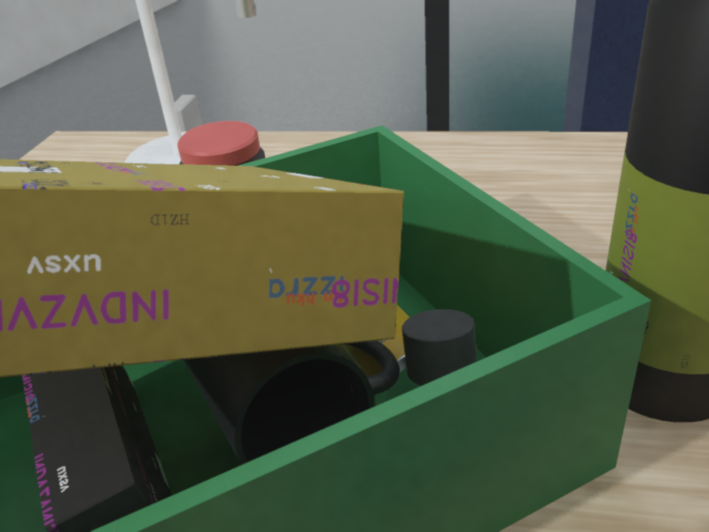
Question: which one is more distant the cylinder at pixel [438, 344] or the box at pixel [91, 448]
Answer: cylinder

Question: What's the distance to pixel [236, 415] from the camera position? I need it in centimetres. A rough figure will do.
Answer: 31

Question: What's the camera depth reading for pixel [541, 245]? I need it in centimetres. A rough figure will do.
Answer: 37

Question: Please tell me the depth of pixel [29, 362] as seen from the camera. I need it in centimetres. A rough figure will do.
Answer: 23

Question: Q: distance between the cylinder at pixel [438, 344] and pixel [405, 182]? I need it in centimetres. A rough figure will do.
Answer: 17

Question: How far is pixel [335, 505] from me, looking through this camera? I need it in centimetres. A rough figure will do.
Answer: 28

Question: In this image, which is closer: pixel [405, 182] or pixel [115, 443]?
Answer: pixel [115, 443]

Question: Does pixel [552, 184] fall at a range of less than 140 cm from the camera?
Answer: Yes.

